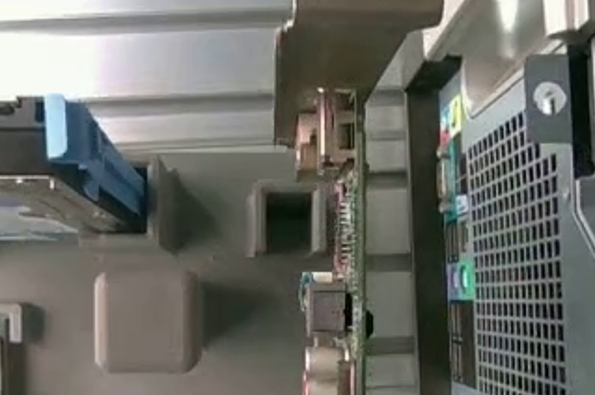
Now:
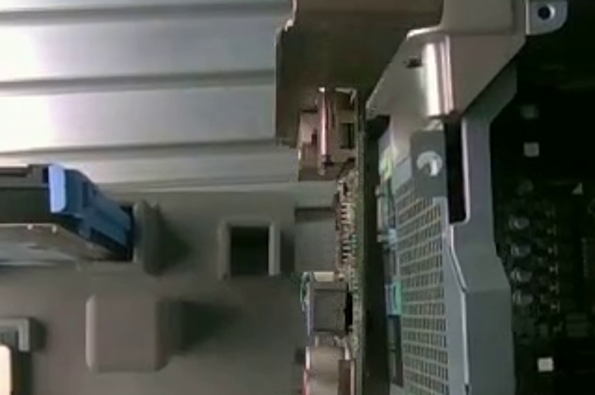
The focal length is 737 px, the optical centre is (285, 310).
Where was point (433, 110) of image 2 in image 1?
[557, 26]
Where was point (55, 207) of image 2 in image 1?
[52, 153]
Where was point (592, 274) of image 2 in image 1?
out of view
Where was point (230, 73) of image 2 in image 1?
[260, 12]
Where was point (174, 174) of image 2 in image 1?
[193, 132]
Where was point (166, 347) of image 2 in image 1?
[198, 340]
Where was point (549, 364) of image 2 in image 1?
out of view
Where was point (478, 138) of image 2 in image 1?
out of view
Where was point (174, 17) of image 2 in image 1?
out of view
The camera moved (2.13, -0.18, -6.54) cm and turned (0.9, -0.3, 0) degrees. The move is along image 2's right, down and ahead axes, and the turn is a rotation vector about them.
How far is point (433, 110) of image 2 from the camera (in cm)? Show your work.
In image 1: (557, 26)
Lens distortion: small
Corrected for the turn = (557, 26) rotated by (-0.9, 0.3, 0) degrees = (560, 39)
Disparity in x = 560 − 433 = 127 px
Pixels from centre = 560 − 285 = 275 px
Depth = (focal length × move right − pixels from centre × move ahead) / disparity = (737 × 2.13 − 275 × (-6.54)) / 127 = (1569.81 − (-1798.5)) / 127 = 3368.31 / 127 = 26.5 cm
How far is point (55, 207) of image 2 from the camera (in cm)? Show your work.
In image 1: (52, 153)
Lens distortion: small
Corrected for the turn = (52, 153) rotated by (-0.9, 0.3, 0) degrees = (57, 165)
Disparity in y = 165 − 207 = -42 px
Pixels from centre = 165 − 310 = -145 px
Depth = (focal length × move down − pixels from centre × move ahead) / disparity = (737 × (-0.18) − (-145) × (-6.54)) / (-42) = (-132.66 − 948.3) / (-42) = -1080.96 / (-42) = 25.7 cm
